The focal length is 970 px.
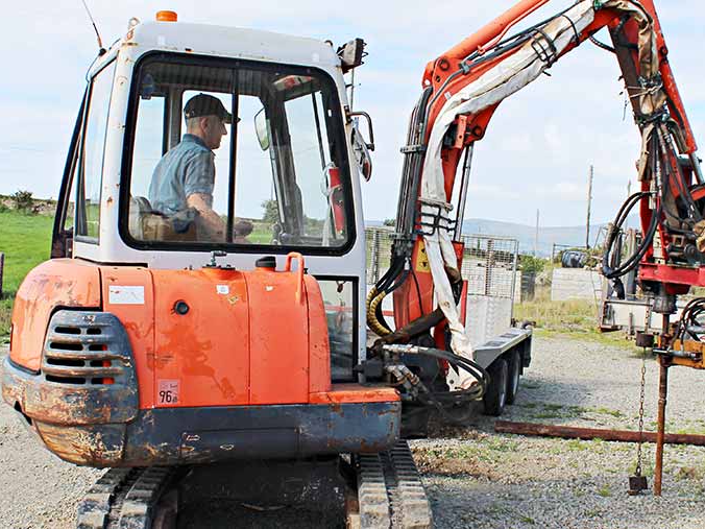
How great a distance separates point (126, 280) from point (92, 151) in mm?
1393

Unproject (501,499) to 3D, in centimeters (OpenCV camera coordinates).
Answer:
(108, 171, 706)

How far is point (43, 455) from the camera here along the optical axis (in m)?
8.19

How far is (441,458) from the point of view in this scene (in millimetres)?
8263

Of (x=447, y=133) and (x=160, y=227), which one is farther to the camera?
(x=447, y=133)

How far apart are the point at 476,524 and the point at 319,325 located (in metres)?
2.25

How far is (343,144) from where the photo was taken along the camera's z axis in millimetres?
5453

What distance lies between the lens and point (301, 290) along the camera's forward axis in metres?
4.90

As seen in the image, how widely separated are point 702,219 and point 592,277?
22.8 metres

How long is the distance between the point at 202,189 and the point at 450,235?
2043 mm

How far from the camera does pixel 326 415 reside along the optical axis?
495 cm

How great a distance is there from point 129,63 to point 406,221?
217 cm

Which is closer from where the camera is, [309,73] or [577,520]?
[309,73]

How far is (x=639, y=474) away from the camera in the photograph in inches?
292

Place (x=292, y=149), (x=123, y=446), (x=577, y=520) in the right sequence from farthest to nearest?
(x=577, y=520) > (x=292, y=149) > (x=123, y=446)

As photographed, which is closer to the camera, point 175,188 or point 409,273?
point 175,188

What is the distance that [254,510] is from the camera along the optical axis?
650cm

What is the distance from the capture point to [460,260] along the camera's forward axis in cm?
667

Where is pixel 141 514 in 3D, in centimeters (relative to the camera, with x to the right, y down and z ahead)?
(-105, 125, 491)

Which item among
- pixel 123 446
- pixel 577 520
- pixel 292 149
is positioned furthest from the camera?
pixel 577 520

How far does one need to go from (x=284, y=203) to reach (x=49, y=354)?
1.61 m

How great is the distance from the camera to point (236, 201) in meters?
5.28

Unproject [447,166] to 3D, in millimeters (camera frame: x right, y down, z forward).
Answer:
(657, -675, 6672)
